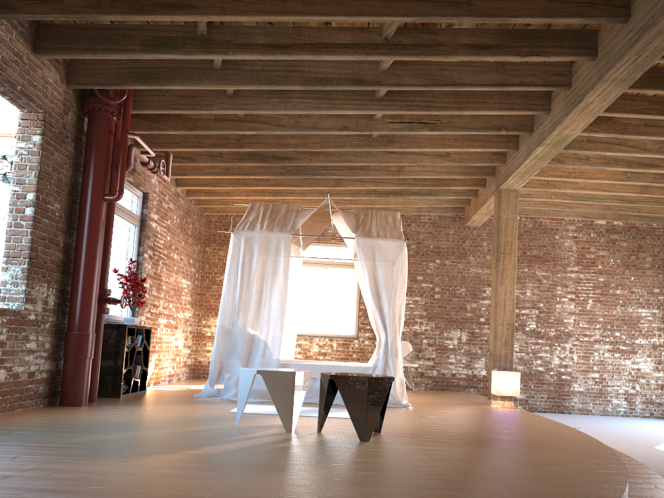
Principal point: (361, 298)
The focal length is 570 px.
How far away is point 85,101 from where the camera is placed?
5.76 m

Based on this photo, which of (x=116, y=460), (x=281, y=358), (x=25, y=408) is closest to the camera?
(x=116, y=460)

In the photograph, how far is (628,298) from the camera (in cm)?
1087

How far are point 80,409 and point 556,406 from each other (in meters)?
8.29

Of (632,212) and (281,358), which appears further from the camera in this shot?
(632,212)

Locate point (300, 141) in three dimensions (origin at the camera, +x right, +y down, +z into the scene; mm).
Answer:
(-777, -2019, 7336)

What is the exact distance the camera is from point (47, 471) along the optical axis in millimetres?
2880

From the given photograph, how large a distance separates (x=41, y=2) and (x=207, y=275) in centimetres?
664

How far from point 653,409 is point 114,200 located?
9.85m

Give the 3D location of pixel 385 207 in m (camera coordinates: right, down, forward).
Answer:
(0.47, -1.72, 10.87)

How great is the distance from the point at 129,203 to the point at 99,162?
174 centimetres

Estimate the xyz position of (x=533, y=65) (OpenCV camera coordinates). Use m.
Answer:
(1.70, -2.30, 5.65)

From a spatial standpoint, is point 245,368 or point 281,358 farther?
point 281,358

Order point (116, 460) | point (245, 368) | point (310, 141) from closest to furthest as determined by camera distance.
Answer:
point (116, 460)
point (245, 368)
point (310, 141)

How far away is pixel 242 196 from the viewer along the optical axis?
9.64 m

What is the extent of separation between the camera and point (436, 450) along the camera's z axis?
13.4 feet

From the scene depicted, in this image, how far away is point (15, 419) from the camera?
14.9 ft

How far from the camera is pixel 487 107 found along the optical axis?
6.21 metres

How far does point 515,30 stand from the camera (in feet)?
16.6

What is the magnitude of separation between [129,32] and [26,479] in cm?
393

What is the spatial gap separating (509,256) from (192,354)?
19.5 ft

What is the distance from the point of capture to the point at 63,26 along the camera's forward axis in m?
4.97

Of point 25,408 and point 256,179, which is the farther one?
point 256,179
